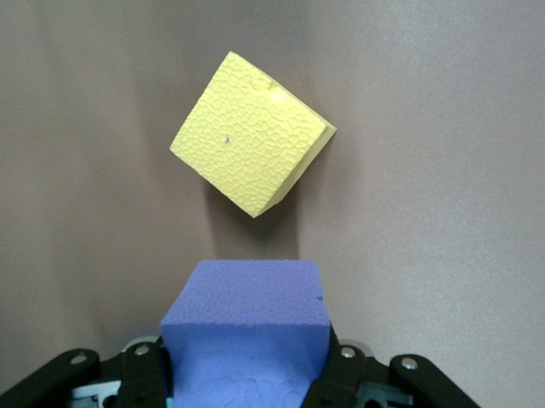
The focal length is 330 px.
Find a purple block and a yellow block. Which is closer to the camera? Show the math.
Purple block: pixel (244, 329), depth ≈ 10.8 cm
Yellow block: pixel (250, 138), depth ≈ 15.8 cm
Comparison: 10.8 < 15.8
Closer to the camera: purple block
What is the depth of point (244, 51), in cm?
21.3
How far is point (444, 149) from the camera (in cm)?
19.6
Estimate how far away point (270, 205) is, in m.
0.18
